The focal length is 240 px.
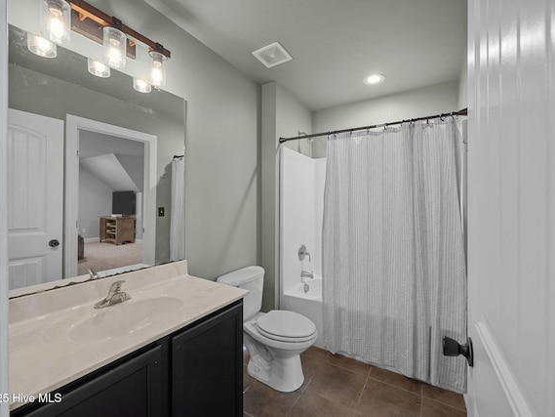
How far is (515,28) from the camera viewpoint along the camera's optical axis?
0.39 metres

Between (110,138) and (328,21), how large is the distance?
1.58 metres

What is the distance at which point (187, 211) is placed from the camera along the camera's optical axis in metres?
1.79

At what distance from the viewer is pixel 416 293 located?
1.86 m

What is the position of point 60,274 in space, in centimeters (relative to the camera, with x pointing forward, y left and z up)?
(119, 102, -31)

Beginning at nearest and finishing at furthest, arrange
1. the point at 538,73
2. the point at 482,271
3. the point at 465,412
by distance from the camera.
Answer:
the point at 538,73, the point at 482,271, the point at 465,412

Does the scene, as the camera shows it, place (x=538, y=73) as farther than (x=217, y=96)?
No

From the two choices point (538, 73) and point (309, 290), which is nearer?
point (538, 73)

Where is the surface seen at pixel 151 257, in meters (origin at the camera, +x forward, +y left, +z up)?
(1.57, 0.79, -0.31)

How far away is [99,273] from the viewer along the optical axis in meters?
1.32

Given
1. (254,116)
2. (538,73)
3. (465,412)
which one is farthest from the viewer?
(254,116)

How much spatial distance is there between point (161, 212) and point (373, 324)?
1.88 meters

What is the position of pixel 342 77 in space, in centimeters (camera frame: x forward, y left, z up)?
(236, -64, 127)

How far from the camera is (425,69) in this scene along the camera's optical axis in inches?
86.5

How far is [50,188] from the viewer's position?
3.77ft

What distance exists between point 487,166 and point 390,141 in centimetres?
158

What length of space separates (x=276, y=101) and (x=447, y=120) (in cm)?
149

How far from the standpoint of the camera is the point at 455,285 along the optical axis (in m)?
1.70

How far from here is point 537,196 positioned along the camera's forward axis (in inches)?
13.0

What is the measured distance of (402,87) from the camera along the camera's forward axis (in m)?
2.52

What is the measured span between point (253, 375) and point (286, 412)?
15.9 inches

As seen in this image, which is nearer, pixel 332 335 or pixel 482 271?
pixel 482 271

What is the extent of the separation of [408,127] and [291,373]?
2.08 meters
